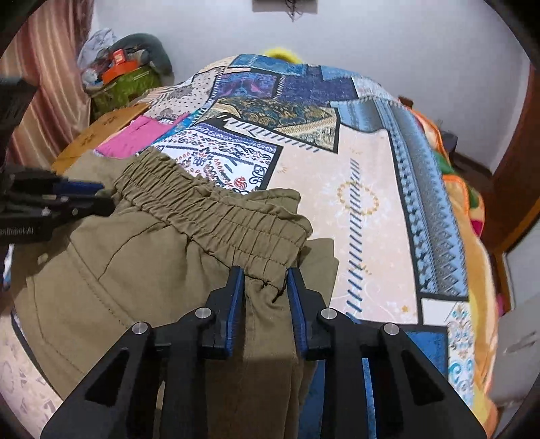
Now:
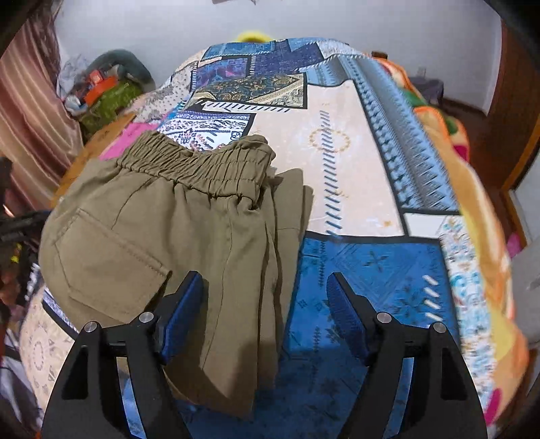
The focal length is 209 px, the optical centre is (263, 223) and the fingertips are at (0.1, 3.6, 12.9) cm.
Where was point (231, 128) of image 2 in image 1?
[254, 159]
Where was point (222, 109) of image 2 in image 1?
[246, 132]
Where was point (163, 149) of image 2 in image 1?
[174, 182]
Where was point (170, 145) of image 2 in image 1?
[183, 178]
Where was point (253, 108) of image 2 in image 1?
[281, 139]
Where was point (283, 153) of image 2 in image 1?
[308, 205]
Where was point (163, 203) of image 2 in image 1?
[170, 263]
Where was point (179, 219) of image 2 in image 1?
[189, 291]
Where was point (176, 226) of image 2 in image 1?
[185, 300]
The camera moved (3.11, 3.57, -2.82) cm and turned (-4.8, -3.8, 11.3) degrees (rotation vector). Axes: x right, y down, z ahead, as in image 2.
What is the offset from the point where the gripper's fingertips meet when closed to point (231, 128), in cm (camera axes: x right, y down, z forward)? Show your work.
Same point in image 1: (254, 159)
Lens distortion: too large to triangulate
Depth by eye ≈ 25.2 cm
Right of the camera ≈ -4.3 cm
Down from the camera ≈ -12.6 cm
Offset = (right, down, depth) - fingertips = (-4.3, -12.6, 25.2) - (0.1, 3.6, 12.9) = (-4.4, -16.2, 12.3) cm
Would closing now pinch that exact spot? no
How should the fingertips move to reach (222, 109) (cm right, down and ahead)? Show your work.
Same point in image 1: (246, 132)
Lens distortion: too large to triangulate
Depth by eye ≈ 28.2 cm
Right of the camera ≈ -6.4 cm
Down from the camera ≈ -17.5 cm
Offset = (right, down, depth) - fingertips = (-6.4, -17.5, 28.2) - (0.1, 3.6, 12.9) = (-6.5, -21.1, 15.3) cm
Would closing now pinch that exact spot? no
